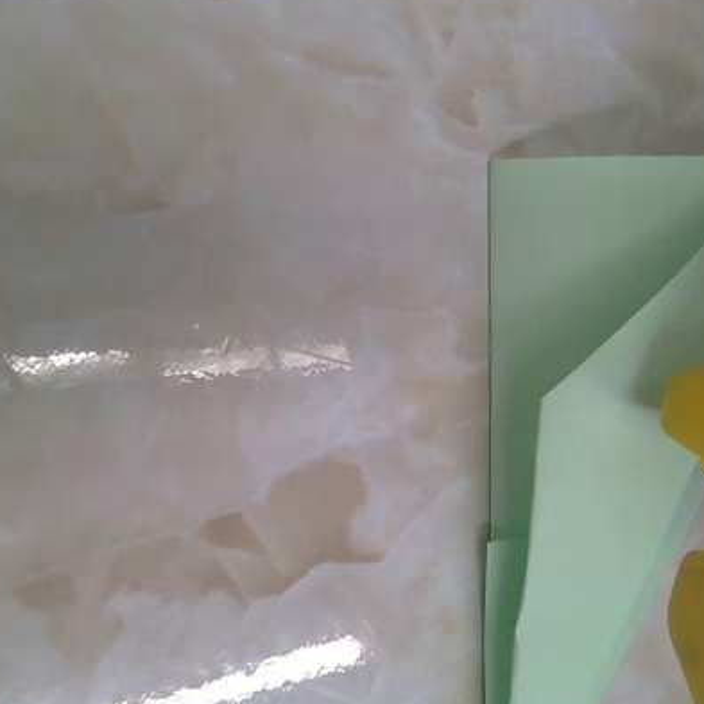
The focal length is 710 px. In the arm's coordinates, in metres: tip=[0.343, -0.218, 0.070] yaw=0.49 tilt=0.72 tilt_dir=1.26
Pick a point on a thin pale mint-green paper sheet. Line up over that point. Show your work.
Thin pale mint-green paper sheet: pixel (636, 264)
Going straight down, the gripper lands at: (170, 498)
Offset right in the image ≈ 0.143 m
Offset up in the image ≈ 0.055 m
Image right, in the arm's axes = (cos(yaw), sin(yaw)) = (cos(0.49), sin(0.49)) = (0.882, 0.471)
Image up, in the arm's axes = (-sin(yaw), cos(yaw)) = (-0.471, 0.882)
Move = offset right × image right + offset up × image up = 0.143 × (0.882, 0.471) + 0.055 × (-0.471, 0.882) = (0.100, 0.116) m
New position = tip + move = (0.343, -0.218) + (0.100, 0.116) = (0.443, -0.102) m
Distance to move = √(0.100² + 0.116²) = 0.153 m
Lined up before the move (within 0.02 m)? 0.153 ≥ 0.02, so no
